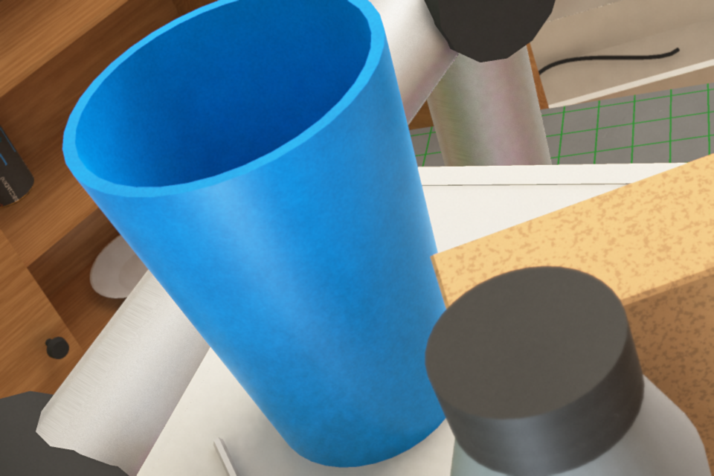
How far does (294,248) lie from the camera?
0.266 m

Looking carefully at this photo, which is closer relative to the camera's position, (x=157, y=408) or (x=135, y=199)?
(x=135, y=199)

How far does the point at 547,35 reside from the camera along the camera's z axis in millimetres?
1910

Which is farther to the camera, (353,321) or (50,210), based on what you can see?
(50,210)

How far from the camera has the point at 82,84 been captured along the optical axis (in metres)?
1.730

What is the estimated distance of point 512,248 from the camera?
240mm

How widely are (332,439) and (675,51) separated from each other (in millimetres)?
1641

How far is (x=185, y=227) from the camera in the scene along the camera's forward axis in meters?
0.260

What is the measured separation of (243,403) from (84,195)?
4.168ft

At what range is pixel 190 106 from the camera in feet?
1.036

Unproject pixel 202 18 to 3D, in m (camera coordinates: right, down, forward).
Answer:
(-0.037, -0.053, 0.308)

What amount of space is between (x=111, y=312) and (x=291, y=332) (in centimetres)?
146.9

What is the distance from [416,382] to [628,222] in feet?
0.300

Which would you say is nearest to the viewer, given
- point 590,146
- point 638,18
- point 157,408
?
point 157,408

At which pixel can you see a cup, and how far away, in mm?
(283, 224), 261 mm

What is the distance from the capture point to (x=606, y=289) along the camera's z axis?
187 millimetres

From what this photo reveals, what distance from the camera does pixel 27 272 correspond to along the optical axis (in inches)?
59.30

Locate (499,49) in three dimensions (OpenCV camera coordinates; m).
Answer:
(0.071, -0.094, 0.631)
